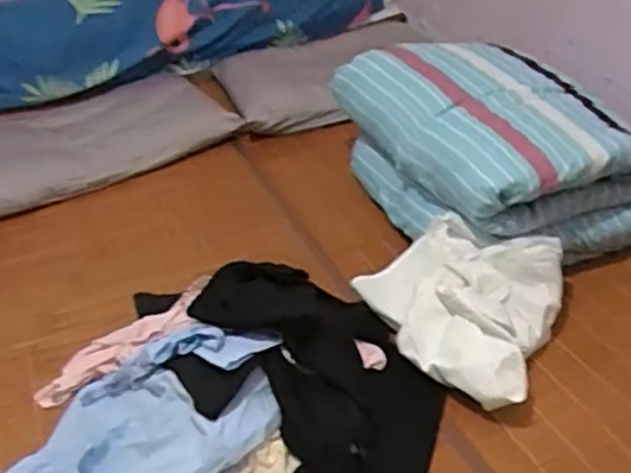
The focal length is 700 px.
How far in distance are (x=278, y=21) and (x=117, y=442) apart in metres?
1.641

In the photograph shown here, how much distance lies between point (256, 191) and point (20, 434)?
758 millimetres

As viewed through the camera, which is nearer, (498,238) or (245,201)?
(498,238)

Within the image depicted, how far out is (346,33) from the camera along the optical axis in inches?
95.54

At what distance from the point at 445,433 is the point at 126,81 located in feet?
5.028

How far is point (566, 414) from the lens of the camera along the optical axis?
1145 millimetres

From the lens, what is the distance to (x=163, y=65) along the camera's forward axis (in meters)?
2.232

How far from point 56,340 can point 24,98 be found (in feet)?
3.318

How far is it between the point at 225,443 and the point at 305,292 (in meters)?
0.329

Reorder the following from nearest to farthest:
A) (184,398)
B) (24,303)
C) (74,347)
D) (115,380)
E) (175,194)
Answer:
(184,398) < (115,380) < (74,347) < (24,303) < (175,194)

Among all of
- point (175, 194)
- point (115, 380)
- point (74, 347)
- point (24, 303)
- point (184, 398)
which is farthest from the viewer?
point (175, 194)

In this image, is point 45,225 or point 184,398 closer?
point 184,398

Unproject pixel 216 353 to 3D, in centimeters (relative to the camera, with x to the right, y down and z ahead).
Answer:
(-14.5, 17.2, 104.1)

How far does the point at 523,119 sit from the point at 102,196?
3.521ft

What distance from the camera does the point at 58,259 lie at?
1696mm

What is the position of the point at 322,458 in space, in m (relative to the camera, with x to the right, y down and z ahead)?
(0.011, 0.323, 1.025)

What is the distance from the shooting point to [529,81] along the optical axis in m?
1.491

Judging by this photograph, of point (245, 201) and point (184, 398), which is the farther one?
point (245, 201)

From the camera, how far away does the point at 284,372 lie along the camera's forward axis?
3.417ft

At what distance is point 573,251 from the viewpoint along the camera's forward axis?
4.502 ft

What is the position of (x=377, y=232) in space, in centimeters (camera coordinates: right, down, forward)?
(18.1, -1.2, 204.9)

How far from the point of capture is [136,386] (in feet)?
3.713

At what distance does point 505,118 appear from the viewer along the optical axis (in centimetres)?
136.6
